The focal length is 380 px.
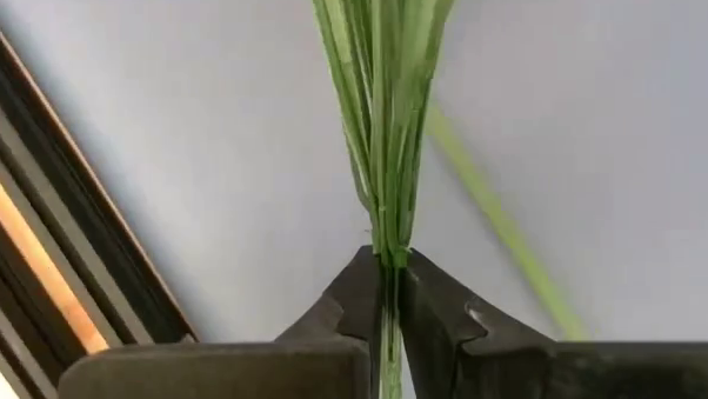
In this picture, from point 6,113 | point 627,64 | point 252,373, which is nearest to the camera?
point 252,373

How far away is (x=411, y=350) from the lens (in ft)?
0.278

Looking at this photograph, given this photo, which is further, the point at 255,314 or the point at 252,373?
the point at 255,314

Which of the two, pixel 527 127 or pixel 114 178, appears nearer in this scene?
pixel 527 127

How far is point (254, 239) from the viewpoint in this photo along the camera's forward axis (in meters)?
0.154

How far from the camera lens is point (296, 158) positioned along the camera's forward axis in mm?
148

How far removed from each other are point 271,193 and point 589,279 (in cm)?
12.4

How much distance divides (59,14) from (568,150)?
8.05 inches

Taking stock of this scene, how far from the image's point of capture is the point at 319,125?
5.71 inches

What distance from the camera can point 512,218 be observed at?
14.0 cm

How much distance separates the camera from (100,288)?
6.08 inches

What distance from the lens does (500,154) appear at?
13.8 cm

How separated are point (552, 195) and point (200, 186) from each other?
13.5 centimetres

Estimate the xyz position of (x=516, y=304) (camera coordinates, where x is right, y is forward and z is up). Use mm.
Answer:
(62, 143, -40)

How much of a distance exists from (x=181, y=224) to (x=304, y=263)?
0.054 meters

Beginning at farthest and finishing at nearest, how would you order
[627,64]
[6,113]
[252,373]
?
[6,113]
[627,64]
[252,373]

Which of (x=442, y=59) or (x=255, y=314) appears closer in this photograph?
(x=442, y=59)

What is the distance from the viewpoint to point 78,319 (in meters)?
0.156

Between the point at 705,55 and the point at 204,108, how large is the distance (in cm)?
17.8

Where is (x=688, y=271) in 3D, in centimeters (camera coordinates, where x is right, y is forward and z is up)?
(11.9, 13.4, -2.5)

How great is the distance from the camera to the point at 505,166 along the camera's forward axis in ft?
0.454

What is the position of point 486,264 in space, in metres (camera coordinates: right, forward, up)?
(0.050, 0.143, -0.024)

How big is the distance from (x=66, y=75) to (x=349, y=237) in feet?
0.440
